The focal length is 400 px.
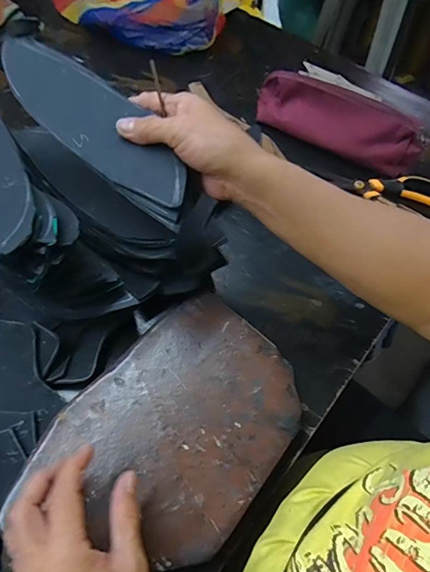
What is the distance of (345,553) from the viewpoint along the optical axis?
0.900 feet

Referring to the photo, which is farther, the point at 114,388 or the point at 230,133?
the point at 114,388

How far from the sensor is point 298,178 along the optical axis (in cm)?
31.8

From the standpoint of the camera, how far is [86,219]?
0.409 m

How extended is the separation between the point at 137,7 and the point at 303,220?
55.2 centimetres

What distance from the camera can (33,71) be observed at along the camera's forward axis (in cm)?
36.0

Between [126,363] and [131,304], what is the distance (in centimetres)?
5.9

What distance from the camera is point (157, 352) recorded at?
0.391m

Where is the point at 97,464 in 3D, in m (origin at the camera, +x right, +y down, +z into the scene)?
(-0.100, 0.153, 0.338)

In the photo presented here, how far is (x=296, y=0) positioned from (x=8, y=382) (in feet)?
6.668

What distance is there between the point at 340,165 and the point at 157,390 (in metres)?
0.393

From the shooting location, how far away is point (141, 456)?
13.47 inches

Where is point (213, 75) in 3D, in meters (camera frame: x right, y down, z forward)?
(-0.002, -0.336, 0.643)

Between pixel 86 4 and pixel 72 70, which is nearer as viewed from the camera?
pixel 72 70

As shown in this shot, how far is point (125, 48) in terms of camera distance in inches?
26.43

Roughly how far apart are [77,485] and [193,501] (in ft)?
0.342

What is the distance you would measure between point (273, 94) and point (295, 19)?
1581 millimetres

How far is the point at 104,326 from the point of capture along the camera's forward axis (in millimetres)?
410

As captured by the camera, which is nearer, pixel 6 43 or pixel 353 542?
pixel 353 542

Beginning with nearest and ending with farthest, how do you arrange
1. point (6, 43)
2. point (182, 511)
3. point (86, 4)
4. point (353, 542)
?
point (353, 542) < point (182, 511) < point (6, 43) < point (86, 4)

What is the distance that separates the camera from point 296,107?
549 mm

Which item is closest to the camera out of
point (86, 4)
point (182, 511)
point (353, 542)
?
point (353, 542)

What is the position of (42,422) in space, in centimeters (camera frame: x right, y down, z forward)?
(-15.7, 12.5, 36.2)
